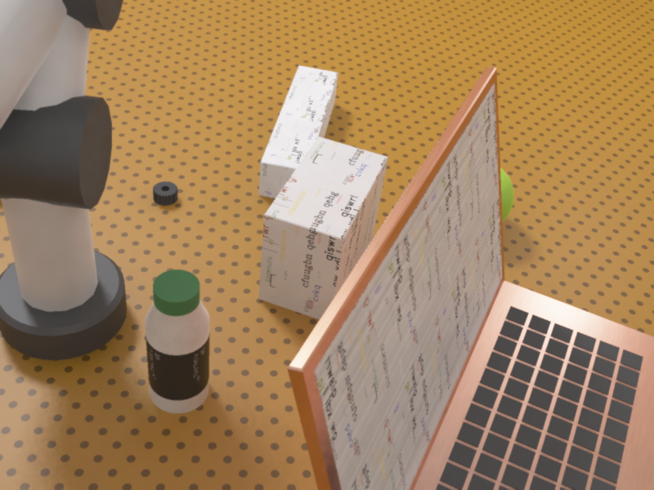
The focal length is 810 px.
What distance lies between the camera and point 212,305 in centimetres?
65.7

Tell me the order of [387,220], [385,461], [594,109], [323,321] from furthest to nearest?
1. [594,109]
2. [385,461]
3. [387,220]
4. [323,321]

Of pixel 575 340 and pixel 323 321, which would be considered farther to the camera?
pixel 575 340

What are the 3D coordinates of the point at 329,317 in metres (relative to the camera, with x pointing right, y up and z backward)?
(0.001, -0.035, -0.387)

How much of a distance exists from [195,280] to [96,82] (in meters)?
0.447

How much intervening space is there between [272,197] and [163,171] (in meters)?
0.111

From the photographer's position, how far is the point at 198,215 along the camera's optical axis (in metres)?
0.739

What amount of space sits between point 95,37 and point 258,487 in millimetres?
630

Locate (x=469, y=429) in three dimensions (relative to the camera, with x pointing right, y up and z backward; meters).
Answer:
(0.102, -0.132, -0.576)

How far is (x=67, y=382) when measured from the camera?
586mm

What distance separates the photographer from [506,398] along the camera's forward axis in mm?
601

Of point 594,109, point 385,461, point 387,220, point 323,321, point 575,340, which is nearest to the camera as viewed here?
point 323,321

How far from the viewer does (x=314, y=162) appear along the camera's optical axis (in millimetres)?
662

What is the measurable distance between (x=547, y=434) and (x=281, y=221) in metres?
0.248

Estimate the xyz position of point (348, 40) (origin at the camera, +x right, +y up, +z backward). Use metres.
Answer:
(0.027, 0.259, -1.019)

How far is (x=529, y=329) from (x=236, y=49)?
1.696ft

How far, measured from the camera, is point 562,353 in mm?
641

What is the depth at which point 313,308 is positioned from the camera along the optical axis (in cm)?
65.1

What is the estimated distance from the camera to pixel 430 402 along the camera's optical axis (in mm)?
544

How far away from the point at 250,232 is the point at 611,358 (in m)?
0.325

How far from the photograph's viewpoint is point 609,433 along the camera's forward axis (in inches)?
23.11

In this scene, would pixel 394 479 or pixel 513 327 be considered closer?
pixel 394 479
